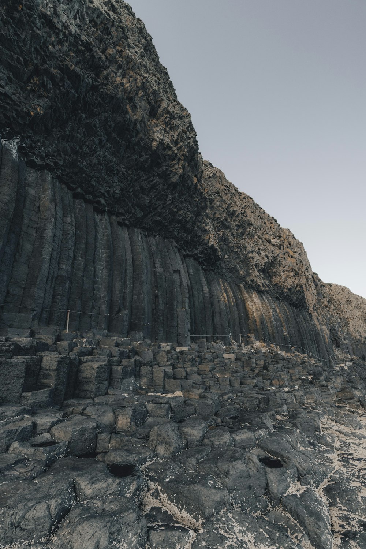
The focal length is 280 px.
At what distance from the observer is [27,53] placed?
501 inches

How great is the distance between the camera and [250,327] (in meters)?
29.4

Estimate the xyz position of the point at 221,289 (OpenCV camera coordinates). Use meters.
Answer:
(3.73, 1.43, 26.95)

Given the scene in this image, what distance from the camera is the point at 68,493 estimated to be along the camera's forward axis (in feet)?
9.64

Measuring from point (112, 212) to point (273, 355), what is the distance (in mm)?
14608

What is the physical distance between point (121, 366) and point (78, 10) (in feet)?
58.2

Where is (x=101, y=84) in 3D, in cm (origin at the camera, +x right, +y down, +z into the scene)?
(-451, -1051, 1545)

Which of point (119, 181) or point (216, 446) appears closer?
point (216, 446)

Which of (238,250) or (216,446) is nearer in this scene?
(216,446)

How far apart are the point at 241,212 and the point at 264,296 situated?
1024 cm

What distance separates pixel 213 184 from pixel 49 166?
59.4ft

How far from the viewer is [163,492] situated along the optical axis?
11.0 ft

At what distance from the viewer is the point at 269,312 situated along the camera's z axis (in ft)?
104

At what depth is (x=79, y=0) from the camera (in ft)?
47.1

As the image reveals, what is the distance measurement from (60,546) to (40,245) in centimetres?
1185

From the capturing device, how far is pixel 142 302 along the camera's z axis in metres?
17.3

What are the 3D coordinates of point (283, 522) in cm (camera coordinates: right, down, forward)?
(110, 270, 304)

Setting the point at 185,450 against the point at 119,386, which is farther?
the point at 119,386

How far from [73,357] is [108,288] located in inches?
356

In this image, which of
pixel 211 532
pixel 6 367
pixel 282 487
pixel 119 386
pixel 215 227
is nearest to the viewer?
pixel 211 532

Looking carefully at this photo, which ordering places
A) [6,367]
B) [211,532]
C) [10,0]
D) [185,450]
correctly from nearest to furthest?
[211,532]
[185,450]
[6,367]
[10,0]

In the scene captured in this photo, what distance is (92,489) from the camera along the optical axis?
119 inches

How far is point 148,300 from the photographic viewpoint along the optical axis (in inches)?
715
